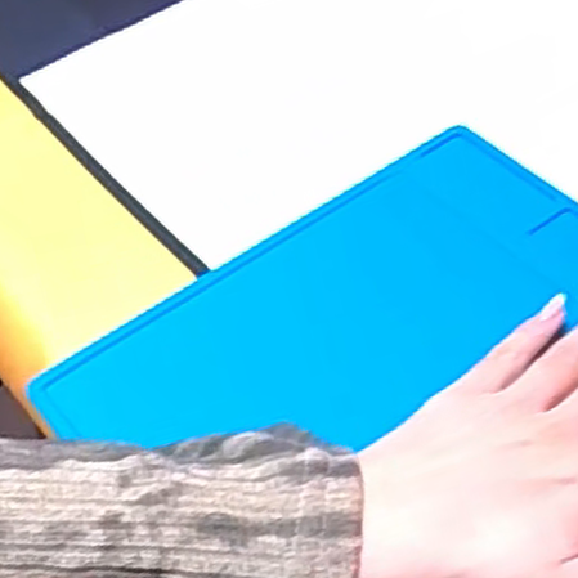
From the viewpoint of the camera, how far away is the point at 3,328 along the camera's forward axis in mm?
477

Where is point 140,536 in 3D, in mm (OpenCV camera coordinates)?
(-42, 70, 268)

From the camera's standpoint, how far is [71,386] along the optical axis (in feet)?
1.218

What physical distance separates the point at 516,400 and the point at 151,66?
0.508 metres

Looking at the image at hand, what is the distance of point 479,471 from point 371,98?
1.728ft

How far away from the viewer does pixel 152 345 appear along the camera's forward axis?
38.6cm

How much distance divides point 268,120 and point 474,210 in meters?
0.393

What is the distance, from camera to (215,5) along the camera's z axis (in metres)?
0.728

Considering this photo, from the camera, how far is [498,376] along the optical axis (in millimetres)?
331

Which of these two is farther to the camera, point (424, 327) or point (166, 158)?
point (166, 158)

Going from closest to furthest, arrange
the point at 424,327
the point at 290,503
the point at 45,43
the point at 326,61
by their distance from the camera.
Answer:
the point at 290,503 → the point at 424,327 → the point at 45,43 → the point at 326,61

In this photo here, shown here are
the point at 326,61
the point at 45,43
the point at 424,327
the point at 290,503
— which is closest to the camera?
the point at 290,503

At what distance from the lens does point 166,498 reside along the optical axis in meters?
0.273

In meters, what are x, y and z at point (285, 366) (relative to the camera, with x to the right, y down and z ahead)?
(-0.002, 0.032, 0.403)

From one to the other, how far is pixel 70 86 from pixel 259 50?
0.474 feet

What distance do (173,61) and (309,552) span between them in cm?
55.3

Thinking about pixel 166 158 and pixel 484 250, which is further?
pixel 166 158

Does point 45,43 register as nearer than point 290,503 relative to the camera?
No

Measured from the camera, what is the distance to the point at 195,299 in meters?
0.394

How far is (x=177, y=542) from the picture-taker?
0.266m

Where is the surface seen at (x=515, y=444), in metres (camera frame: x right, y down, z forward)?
(0.070, 0.049, 0.302)

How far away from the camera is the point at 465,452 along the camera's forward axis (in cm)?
29.8

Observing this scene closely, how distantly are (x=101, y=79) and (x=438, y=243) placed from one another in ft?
1.357
